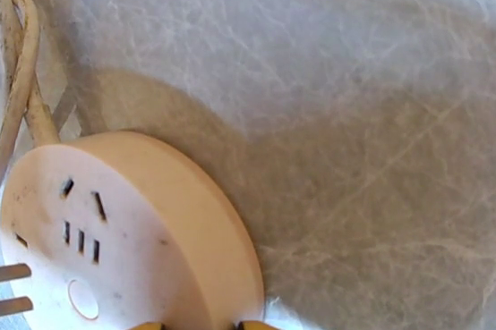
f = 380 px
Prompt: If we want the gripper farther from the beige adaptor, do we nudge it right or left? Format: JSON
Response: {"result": "right"}

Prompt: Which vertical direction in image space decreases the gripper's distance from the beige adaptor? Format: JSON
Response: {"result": "up"}

